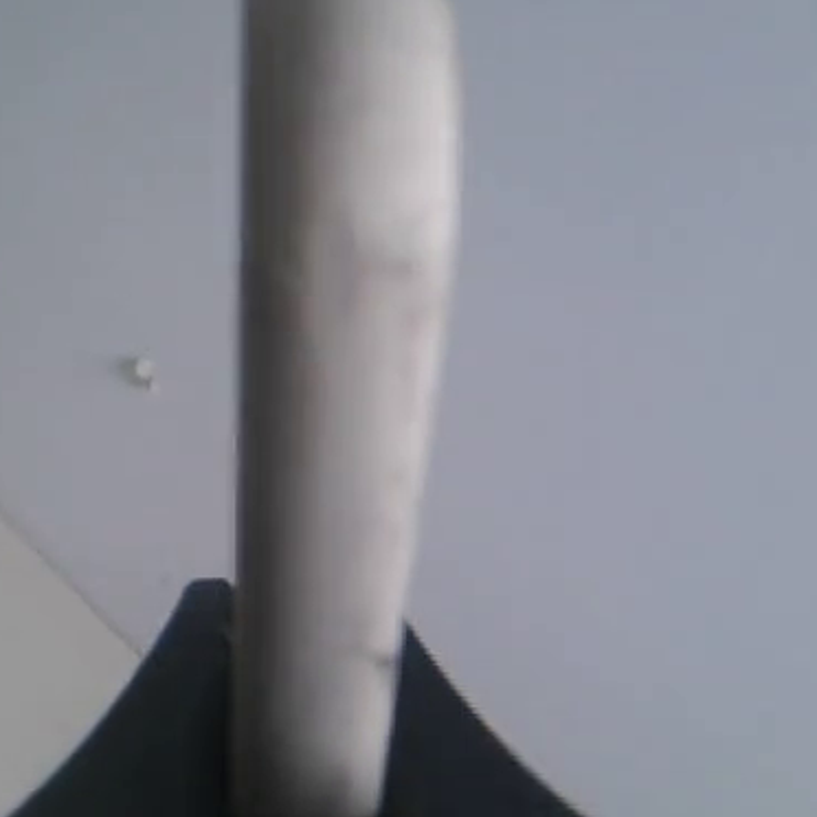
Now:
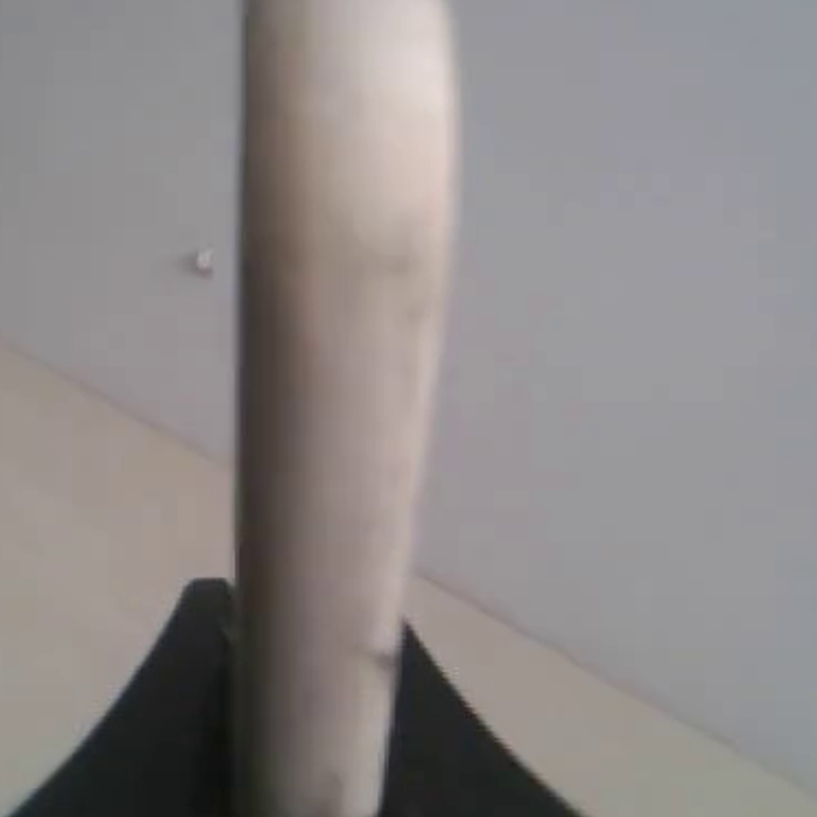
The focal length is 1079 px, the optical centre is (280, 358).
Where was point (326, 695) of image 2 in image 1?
moved
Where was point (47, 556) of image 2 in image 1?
out of view
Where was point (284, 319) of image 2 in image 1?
moved
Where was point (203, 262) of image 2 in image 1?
[142, 371]
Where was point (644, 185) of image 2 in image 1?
[624, 456]
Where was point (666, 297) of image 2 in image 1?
[612, 569]
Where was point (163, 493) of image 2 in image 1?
[12, 604]
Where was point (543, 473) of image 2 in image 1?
hidden
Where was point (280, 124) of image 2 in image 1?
moved
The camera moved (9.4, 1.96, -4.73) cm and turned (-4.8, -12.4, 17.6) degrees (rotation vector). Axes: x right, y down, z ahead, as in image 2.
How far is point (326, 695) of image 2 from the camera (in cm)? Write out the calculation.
Same point in image 1: it moved, so can't triangulate
Depth by eye ≈ 7.7 cm
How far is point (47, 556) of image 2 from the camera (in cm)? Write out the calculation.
Same point in image 1: out of view, so can't triangulate
Depth by eye ≈ 57.4 cm
